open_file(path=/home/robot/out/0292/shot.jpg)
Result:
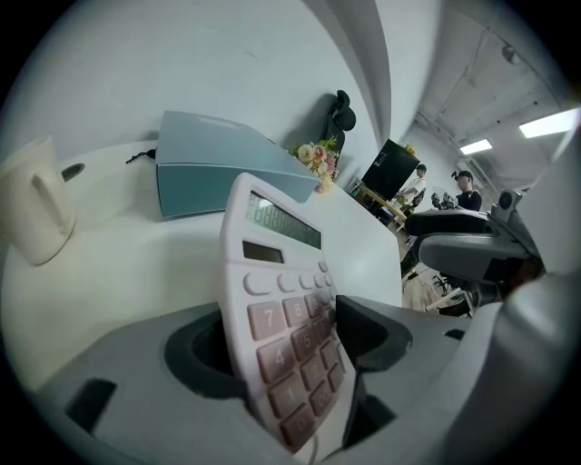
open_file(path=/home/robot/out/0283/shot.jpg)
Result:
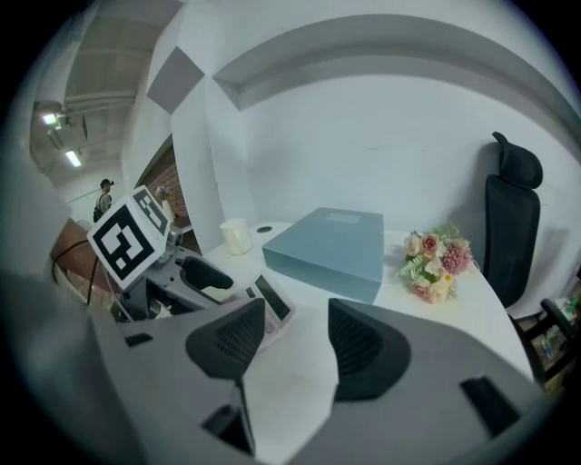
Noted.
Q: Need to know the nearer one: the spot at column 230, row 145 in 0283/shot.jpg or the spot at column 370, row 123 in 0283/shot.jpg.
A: The spot at column 370, row 123 in 0283/shot.jpg
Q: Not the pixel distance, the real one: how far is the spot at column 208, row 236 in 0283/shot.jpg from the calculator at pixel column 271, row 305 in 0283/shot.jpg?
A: 27.3 inches
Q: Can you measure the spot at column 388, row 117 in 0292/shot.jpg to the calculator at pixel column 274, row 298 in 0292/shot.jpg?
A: 77.2 inches
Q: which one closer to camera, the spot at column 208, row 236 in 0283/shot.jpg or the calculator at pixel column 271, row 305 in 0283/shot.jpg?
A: The calculator at pixel column 271, row 305 in 0283/shot.jpg
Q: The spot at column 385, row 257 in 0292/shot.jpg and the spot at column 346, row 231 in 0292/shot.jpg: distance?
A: 4.9 inches
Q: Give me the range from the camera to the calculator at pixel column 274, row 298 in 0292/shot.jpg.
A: 2.3 inches
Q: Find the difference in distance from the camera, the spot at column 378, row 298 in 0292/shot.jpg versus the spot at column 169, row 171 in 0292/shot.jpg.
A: 3.6 inches
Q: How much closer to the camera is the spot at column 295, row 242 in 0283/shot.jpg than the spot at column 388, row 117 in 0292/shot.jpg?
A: 29.6 inches
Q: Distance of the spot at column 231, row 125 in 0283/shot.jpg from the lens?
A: 20.3 inches
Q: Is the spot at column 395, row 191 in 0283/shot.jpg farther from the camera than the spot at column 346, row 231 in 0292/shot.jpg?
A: Yes
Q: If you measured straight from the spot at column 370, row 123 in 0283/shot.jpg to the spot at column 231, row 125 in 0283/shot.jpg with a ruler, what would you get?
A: 23.4 inches
